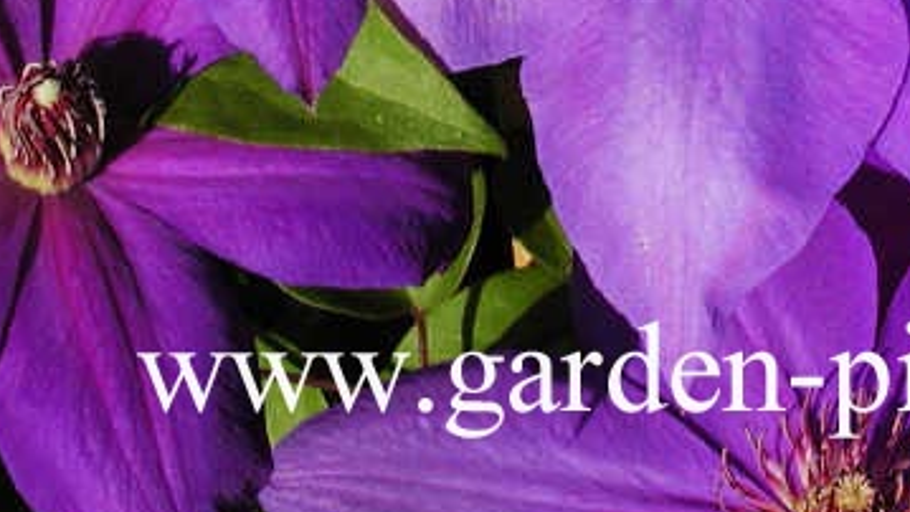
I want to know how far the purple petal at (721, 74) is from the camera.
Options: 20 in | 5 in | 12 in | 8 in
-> 20 in
